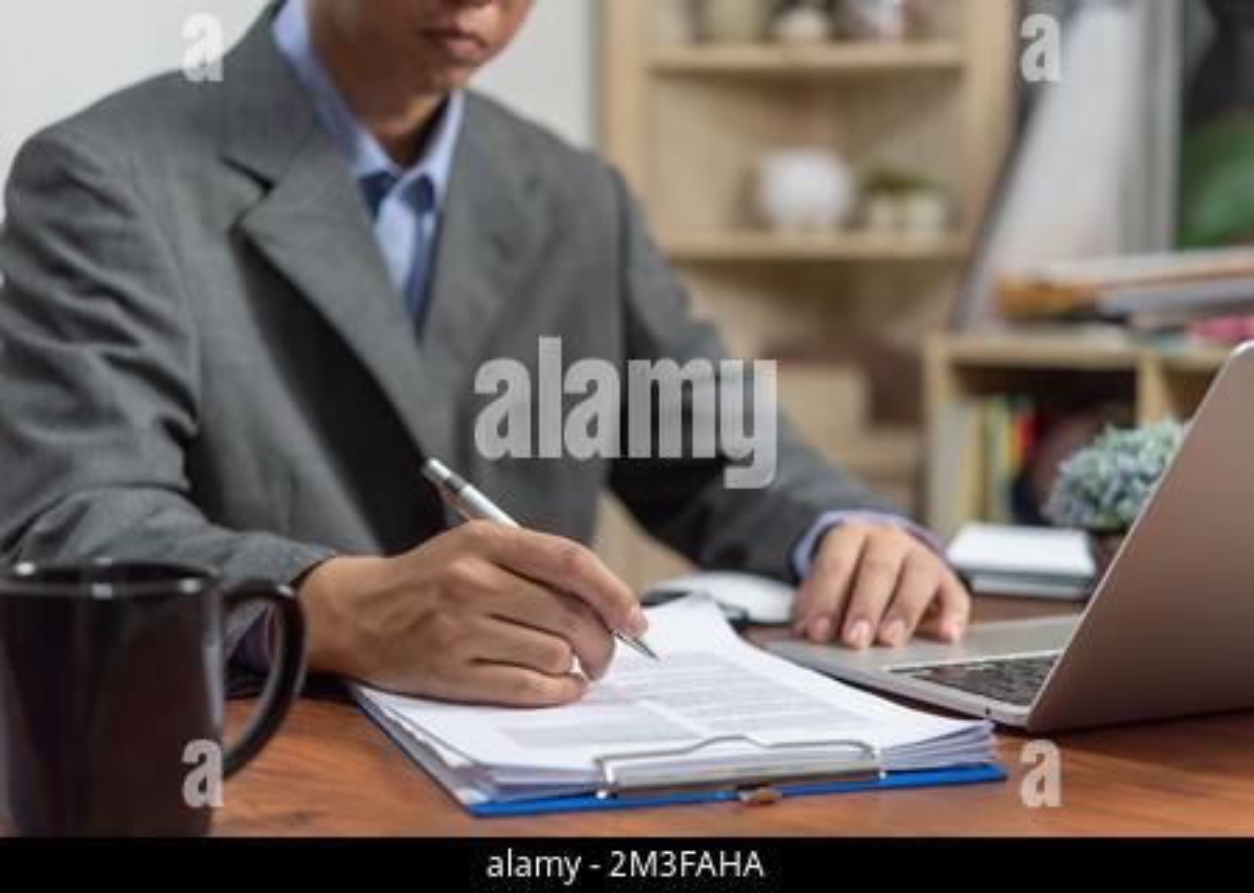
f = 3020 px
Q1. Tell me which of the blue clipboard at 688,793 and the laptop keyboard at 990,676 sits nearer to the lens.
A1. The blue clipboard is nearer the lens.

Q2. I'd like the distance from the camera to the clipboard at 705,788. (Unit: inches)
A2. Looks like 50.5 in.

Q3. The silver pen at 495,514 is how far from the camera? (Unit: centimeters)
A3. The depth is 145.4 cm.

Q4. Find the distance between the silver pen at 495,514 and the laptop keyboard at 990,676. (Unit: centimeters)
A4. approx 26.1 cm

